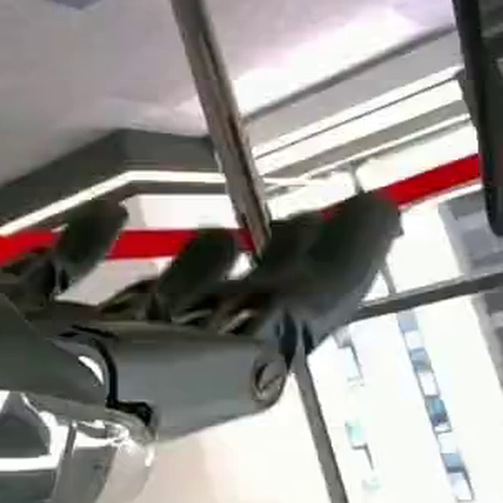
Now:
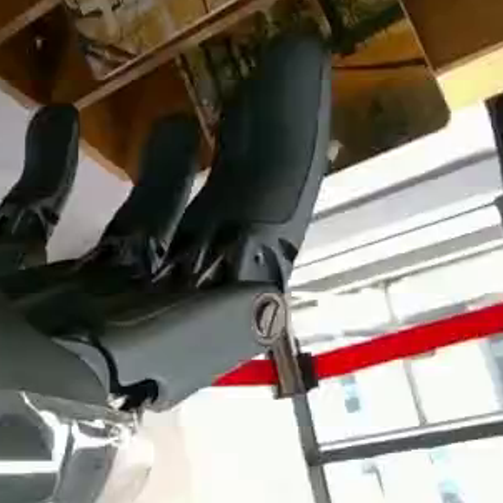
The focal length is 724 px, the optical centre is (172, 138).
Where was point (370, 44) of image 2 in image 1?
out of view
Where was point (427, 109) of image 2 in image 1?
out of view
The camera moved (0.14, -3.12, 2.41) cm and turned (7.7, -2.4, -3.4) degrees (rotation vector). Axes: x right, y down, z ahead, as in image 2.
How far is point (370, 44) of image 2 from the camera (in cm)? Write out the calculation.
Match in image 1: out of view, so can't triangulate
Depth ~ 12.0 cm
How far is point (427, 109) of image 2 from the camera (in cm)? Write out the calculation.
Match in image 1: out of view, so can't triangulate
Depth ~ 11.7 cm
